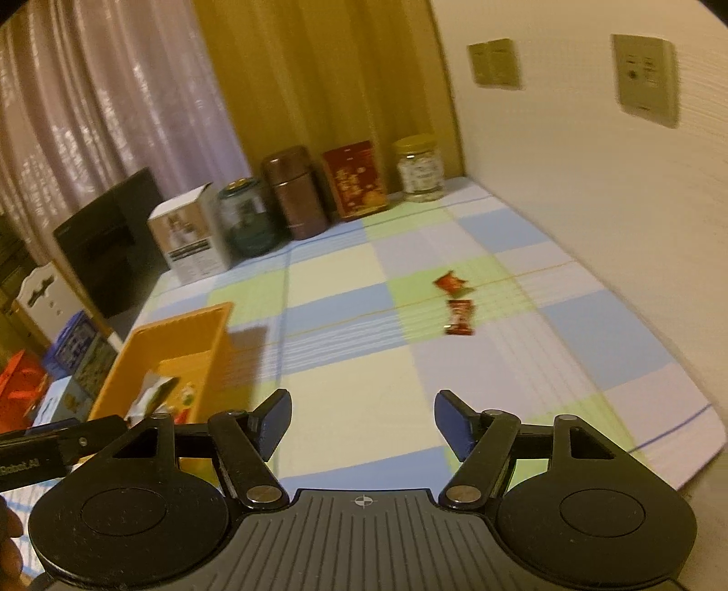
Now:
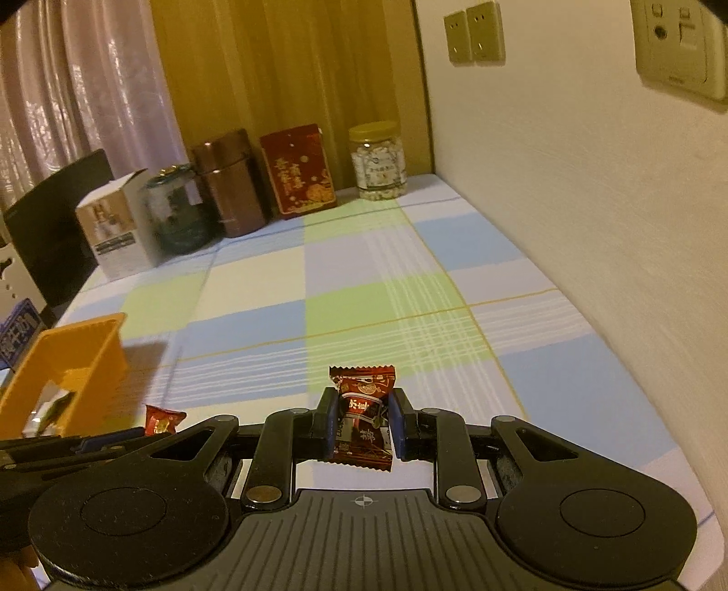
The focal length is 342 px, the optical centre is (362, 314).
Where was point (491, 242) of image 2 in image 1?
[522, 229]
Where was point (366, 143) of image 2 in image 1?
[411, 155]
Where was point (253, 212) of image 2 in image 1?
[317, 217]
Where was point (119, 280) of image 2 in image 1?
[194, 282]
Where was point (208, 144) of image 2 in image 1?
[275, 160]
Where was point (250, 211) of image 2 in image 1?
[314, 216]
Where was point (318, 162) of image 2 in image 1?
[372, 172]
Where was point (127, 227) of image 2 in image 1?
[203, 235]
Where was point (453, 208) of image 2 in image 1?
[488, 205]
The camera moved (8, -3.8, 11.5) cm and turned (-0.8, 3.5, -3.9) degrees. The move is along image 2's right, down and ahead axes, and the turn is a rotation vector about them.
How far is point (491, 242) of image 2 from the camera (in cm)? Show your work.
Match in image 1: (522, 229)
Lens distortion: too large to triangulate
Estimated depth ≈ 45.0 cm
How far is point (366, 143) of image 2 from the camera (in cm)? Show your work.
Match in image 1: (411, 155)
Lens distortion: too large to triangulate
Estimated depth ≈ 55.8 cm
